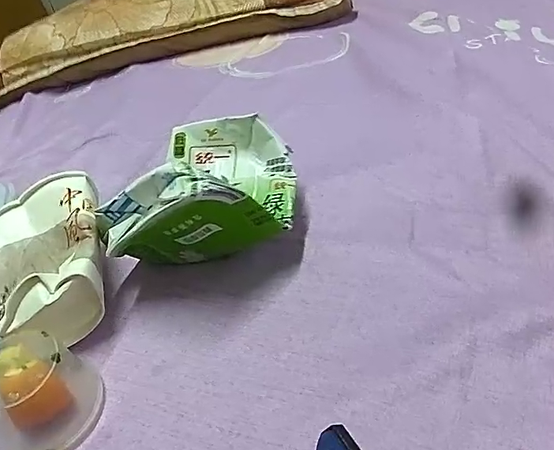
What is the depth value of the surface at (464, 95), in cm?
34.7 cm
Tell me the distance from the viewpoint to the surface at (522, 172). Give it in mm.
256 mm
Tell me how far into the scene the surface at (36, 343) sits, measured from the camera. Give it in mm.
178 mm
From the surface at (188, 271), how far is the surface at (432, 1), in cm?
54.3 cm
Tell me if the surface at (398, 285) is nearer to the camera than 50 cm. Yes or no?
yes
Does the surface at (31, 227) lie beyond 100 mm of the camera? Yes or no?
yes
